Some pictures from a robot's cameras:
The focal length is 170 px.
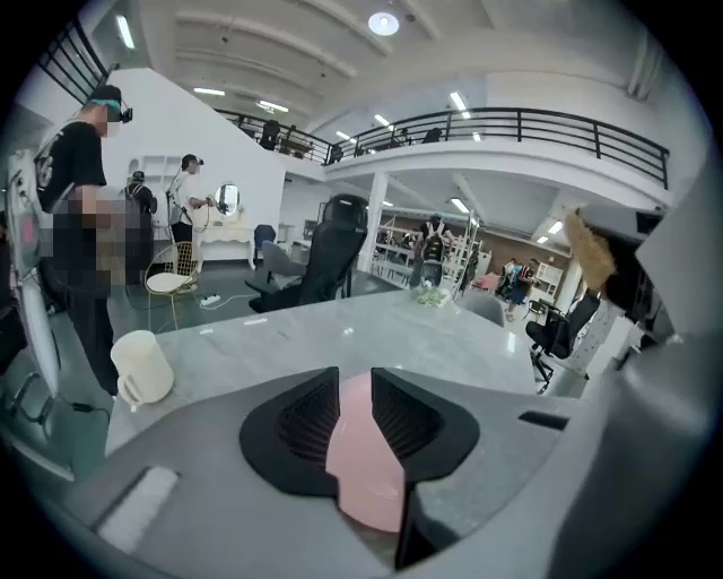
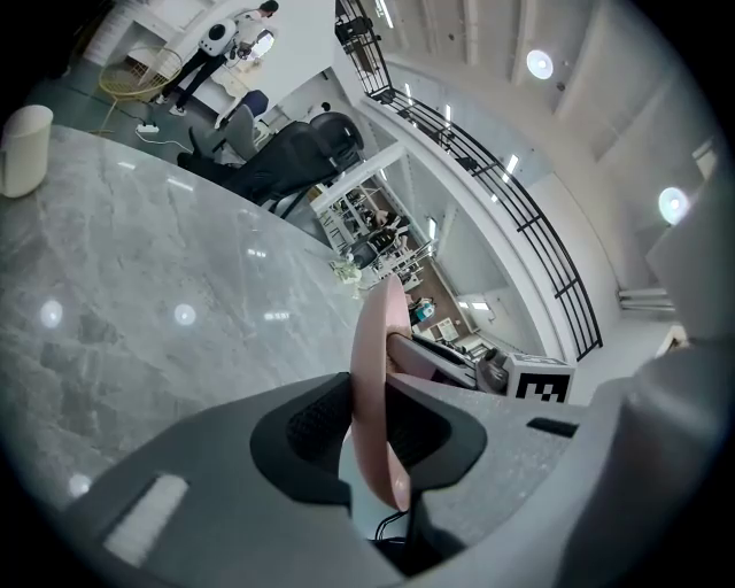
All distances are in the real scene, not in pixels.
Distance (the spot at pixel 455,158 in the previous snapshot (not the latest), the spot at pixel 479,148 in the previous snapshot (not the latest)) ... 0.42 m.
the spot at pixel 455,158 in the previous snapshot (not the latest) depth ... 2.14 m.
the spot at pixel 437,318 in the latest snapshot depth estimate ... 5.05 m.
